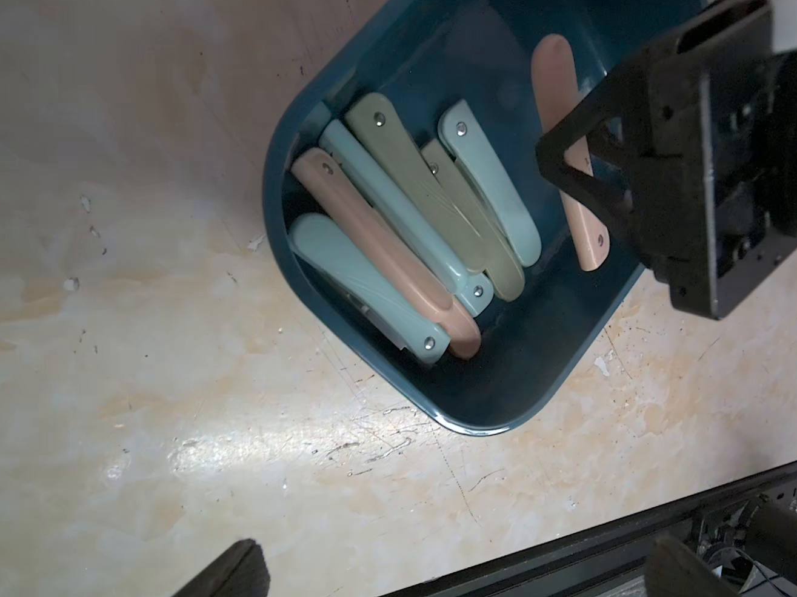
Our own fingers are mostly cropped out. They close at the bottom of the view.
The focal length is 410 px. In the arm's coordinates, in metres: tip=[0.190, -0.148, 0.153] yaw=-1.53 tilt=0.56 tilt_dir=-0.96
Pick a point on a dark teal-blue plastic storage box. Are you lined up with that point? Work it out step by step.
Dark teal-blue plastic storage box: at (469, 422)
Where the gripper would land: (326, 396)
Error right in the image ≈ 0.052 m
Error up in the image ≈ -0.002 m
Image right, in the arm's axes = (cos(yaw), sin(yaw)) = (cos(-1.53), sin(-1.53)) = (0.041, -0.999)
Image up, in the arm's axes = (-sin(yaw), cos(yaw)) = (0.999, 0.041)
Move = error right * image right + error up * image up = 0.052 * (0.041, -0.999) + (-0.002) * (0.999, 0.041) = (0.000, -0.052) m
New position = tip + move = (0.190, -0.148) + (0.000, -0.052) = (0.190, -0.200) m
Length of the move = sqrt(0.000^2 + (-0.052)^2) = 0.052 m
Lined up (within 0.02 m)? 0.052 >= 0.02, so no
